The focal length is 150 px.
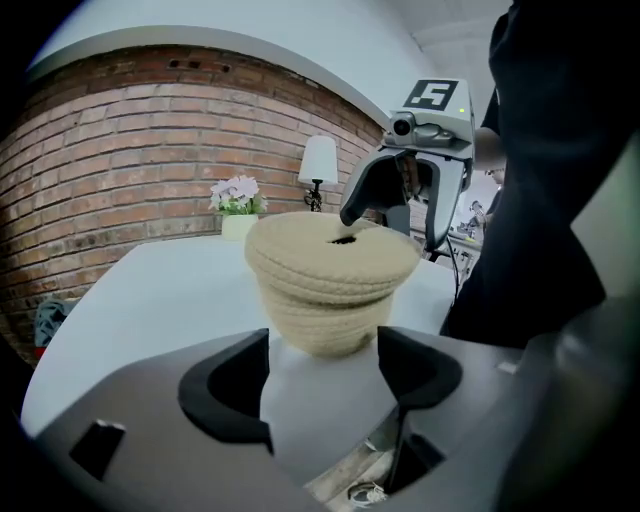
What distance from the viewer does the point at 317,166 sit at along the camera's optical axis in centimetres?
50.7

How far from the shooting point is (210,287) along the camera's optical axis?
0.644ft

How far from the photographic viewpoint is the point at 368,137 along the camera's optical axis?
770 millimetres

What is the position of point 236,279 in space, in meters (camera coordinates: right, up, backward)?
(-0.141, -0.039, -0.228)

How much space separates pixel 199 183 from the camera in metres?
0.388

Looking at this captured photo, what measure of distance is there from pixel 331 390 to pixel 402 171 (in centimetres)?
23.1

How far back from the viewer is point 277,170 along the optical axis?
54.1 centimetres

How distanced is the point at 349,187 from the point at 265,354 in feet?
0.601

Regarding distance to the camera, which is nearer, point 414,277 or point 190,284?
point 190,284

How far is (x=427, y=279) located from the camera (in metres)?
0.300

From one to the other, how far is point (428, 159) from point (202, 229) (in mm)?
612

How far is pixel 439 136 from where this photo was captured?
0.101 metres

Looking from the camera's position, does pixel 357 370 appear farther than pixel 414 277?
No

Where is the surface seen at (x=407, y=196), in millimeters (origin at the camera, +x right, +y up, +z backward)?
(119, 83, -187)

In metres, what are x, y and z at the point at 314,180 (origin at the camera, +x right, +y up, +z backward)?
(-0.028, 0.281, -0.528)

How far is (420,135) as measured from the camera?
113mm

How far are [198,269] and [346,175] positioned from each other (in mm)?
796

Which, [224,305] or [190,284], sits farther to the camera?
[190,284]

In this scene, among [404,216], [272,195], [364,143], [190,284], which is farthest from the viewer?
[404,216]

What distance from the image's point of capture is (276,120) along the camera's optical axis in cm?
45.9

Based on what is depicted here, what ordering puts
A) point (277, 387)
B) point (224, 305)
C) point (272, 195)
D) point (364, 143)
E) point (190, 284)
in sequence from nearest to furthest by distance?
point (277, 387)
point (224, 305)
point (190, 284)
point (272, 195)
point (364, 143)

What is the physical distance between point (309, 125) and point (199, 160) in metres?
0.471

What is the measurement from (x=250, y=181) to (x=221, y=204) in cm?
11.3
